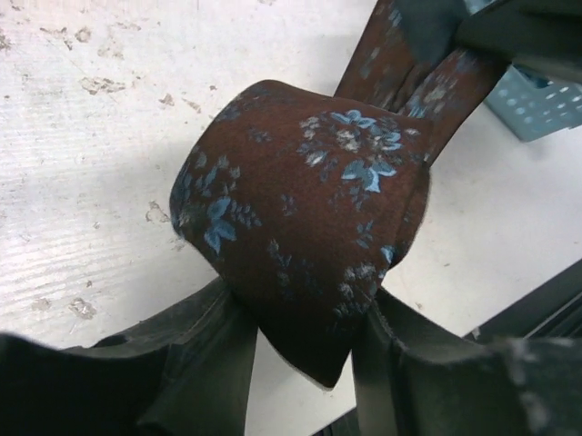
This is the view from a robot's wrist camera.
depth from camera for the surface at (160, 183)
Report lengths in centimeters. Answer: around 22.7 cm
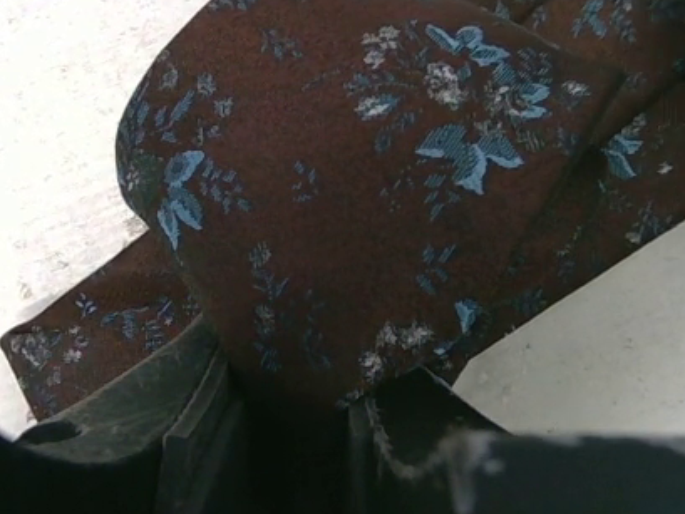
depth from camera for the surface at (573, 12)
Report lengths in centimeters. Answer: around 16.2 cm
